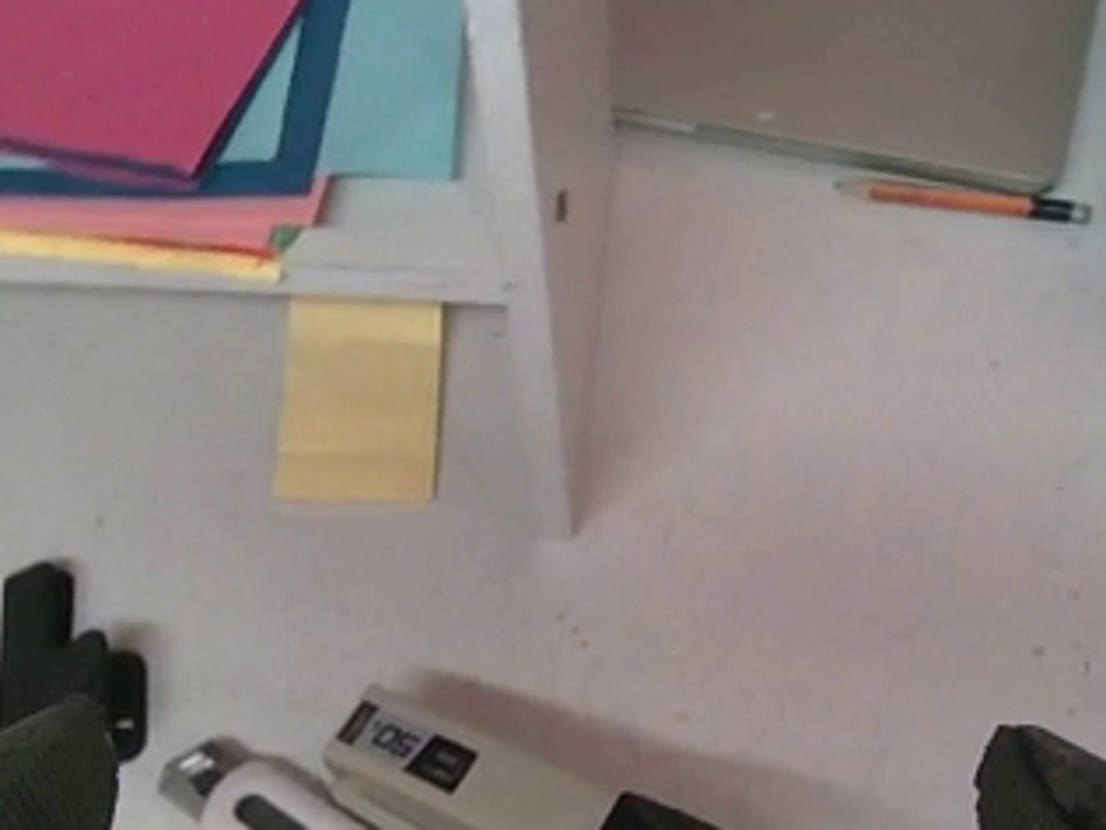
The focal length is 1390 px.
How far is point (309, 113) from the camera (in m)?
0.338
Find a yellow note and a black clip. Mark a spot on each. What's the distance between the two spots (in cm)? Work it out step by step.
Yellow note: pixel (358, 439), depth ≈ 44.5 cm
Black clip: pixel (47, 667), depth ≈ 40.8 cm
Difference in the image plane ≈ 11.2 cm
Depth difference = 44.5 - 40.8 = 3.7 cm
Distance = √(difference in the image plane² + depth difference²) = √(11.2² + 3.7²) = 11.8 cm
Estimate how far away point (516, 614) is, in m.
0.416
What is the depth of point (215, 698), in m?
0.410
